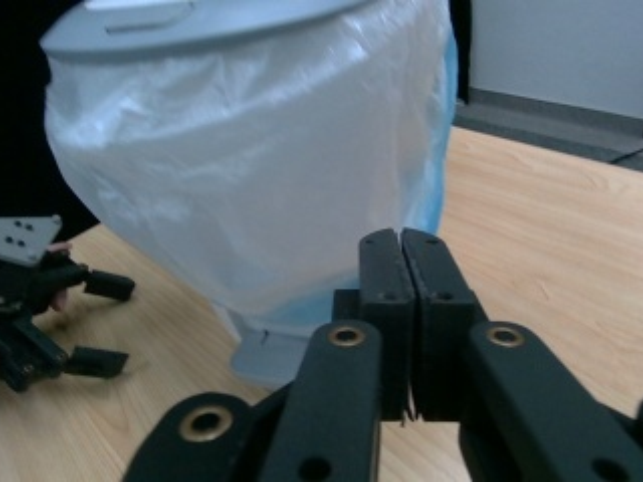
Depth reading at the milky translucent bag located at [268, 171]?
18.9 cm

Tell me the distance from the viewpoint to the spot at pixel [617, 336].
29.5 cm

farther from camera: the spot at pixel [282, 121] or the spot at pixel [461, 177]?
the spot at pixel [461, 177]

Between the spot at pixel [1, 274] and the spot at pixel [171, 298], which is nearer the lens?
the spot at pixel [1, 274]

Checking: how far is the spot at pixel [47, 284] from my camera right now?
38.1 cm

Please give distance of the spot at pixel [457, 133] from the milky translucent bag located at [268, 171].
44.5 cm

What distance separates the spot at pixel [457, 133] from the camera?
56.9 cm

